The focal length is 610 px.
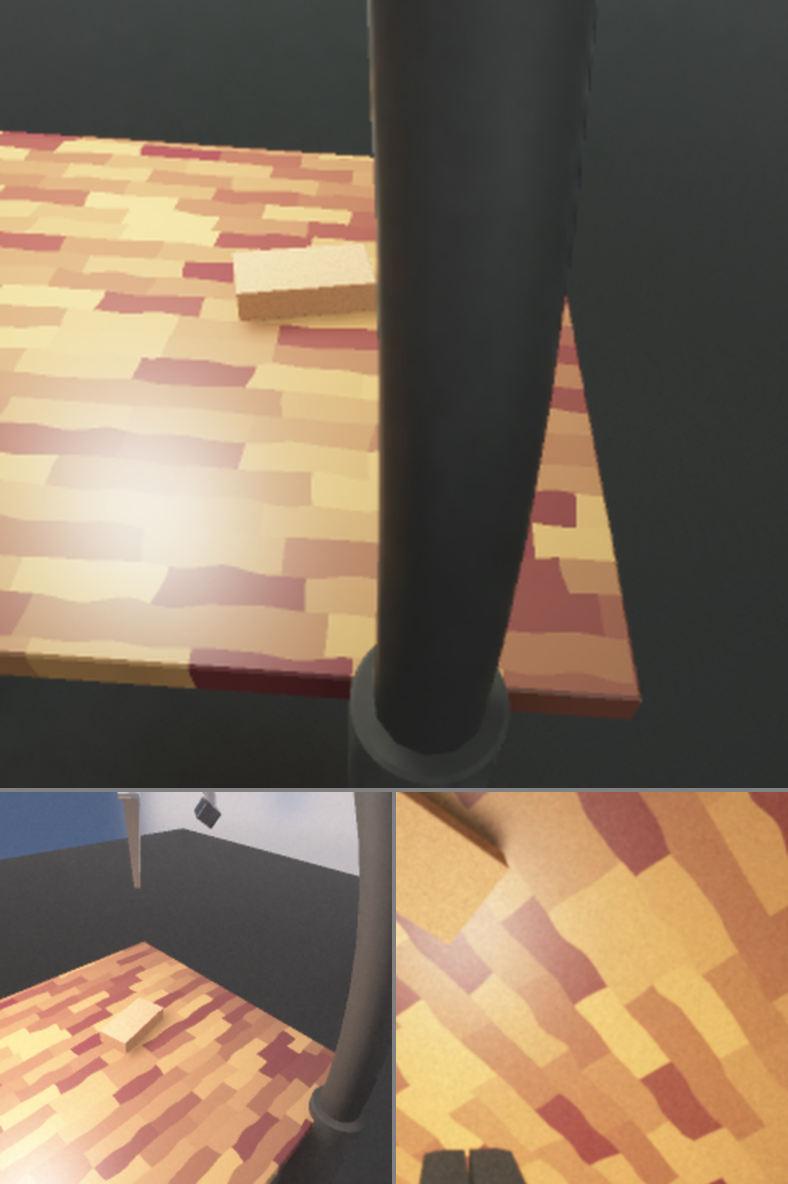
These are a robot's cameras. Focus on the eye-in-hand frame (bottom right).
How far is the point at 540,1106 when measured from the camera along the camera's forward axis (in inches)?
20.60

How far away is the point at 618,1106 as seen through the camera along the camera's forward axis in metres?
0.541

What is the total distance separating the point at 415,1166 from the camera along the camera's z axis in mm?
528

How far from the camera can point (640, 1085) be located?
53.4cm

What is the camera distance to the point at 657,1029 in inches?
20.00
